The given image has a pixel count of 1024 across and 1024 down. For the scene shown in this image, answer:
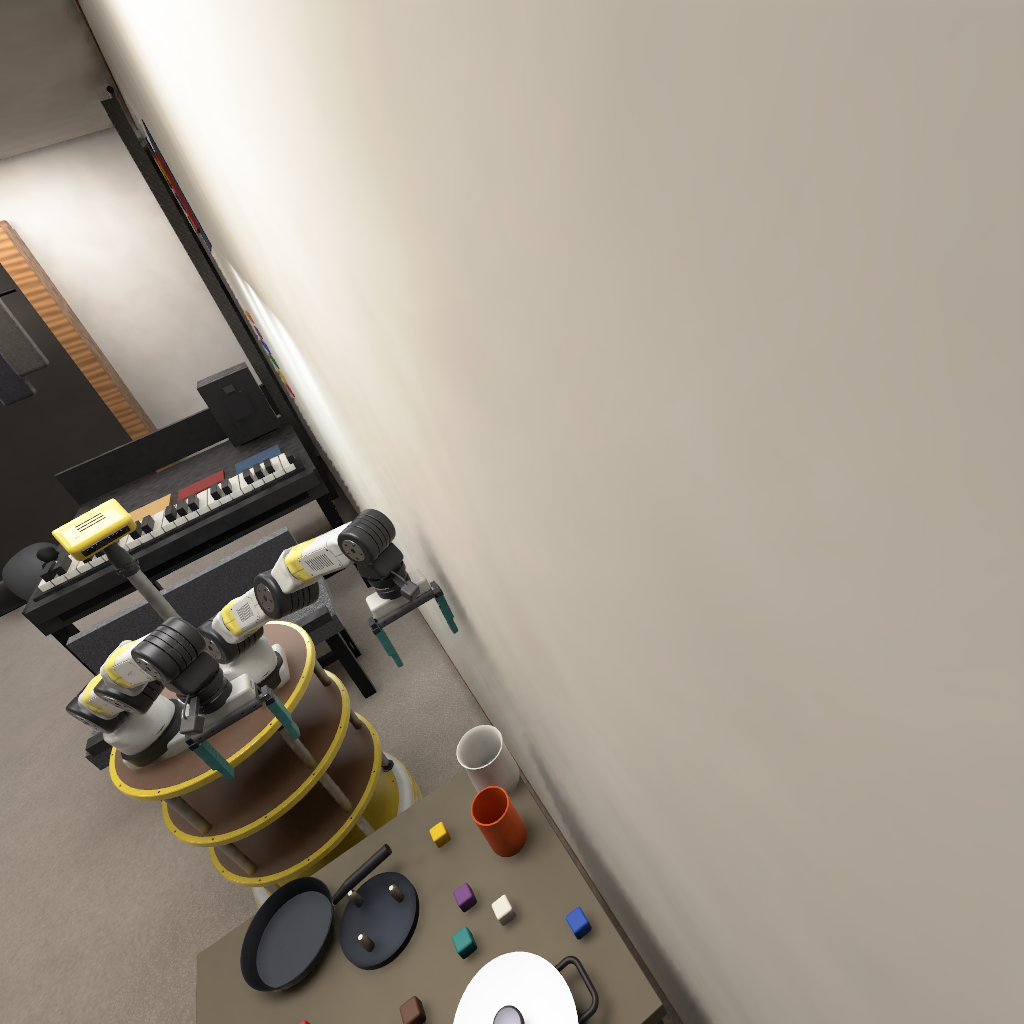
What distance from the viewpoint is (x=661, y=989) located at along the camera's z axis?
1390 millimetres

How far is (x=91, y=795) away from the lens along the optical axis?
2.685 m

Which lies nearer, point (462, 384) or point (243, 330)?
point (462, 384)

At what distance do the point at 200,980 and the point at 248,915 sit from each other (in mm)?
1119

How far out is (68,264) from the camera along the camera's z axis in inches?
172.47

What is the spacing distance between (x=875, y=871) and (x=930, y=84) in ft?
0.793

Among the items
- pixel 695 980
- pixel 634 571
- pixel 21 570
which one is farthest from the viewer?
pixel 21 570

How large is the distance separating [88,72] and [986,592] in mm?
4672

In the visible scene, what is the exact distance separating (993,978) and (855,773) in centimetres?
7.1

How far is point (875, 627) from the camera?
0.470 feet

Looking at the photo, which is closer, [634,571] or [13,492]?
[634,571]

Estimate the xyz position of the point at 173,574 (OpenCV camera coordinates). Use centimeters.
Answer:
(-274.0, 50.6, 447.9)

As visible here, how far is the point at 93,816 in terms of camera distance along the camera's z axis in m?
2.568

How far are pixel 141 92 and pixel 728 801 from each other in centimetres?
231.8

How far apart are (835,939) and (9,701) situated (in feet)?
16.227

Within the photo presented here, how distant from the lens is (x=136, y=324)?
470.9 centimetres

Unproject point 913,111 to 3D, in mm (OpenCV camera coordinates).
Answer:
(61, -61, 84)

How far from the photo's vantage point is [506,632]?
692 mm

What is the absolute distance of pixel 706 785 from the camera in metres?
0.320

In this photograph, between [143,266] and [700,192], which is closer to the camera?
[700,192]

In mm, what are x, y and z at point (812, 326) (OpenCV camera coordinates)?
(63, -39, 116)

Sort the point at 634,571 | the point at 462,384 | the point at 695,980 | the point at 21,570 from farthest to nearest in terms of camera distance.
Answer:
the point at 21,570
the point at 695,980
the point at 462,384
the point at 634,571

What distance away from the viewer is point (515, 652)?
27.93 inches
